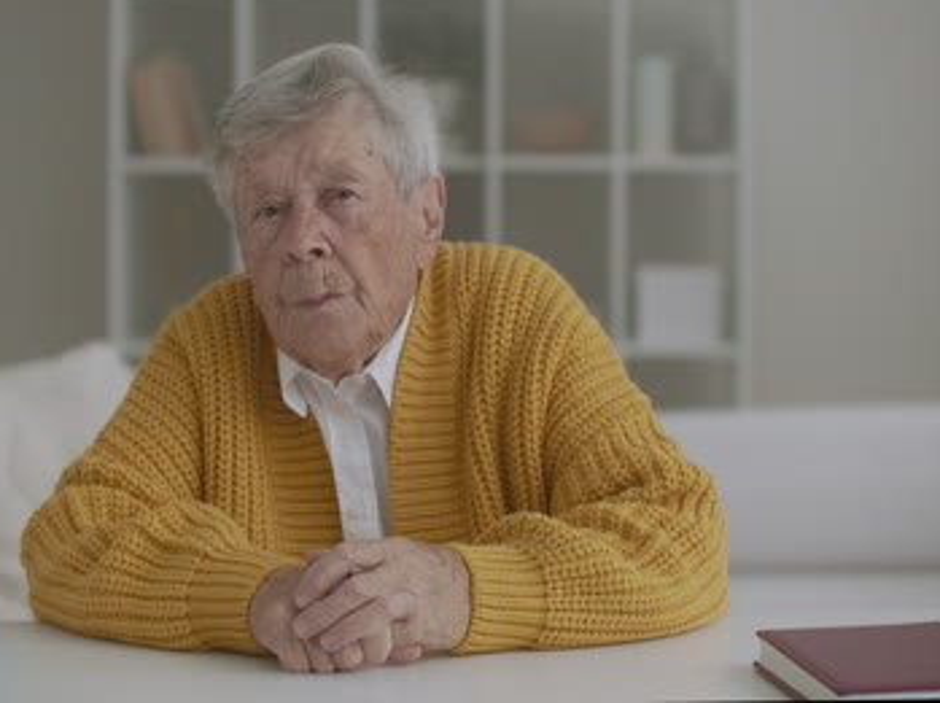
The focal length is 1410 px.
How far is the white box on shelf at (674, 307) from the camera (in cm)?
360.0
